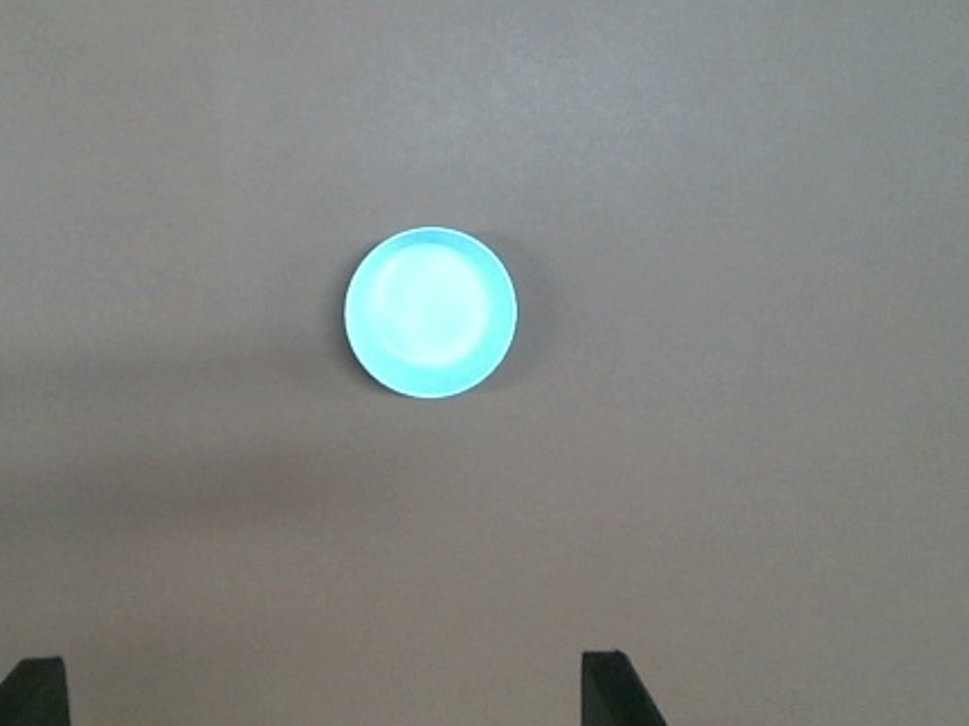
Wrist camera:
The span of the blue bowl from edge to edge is 121 mm.
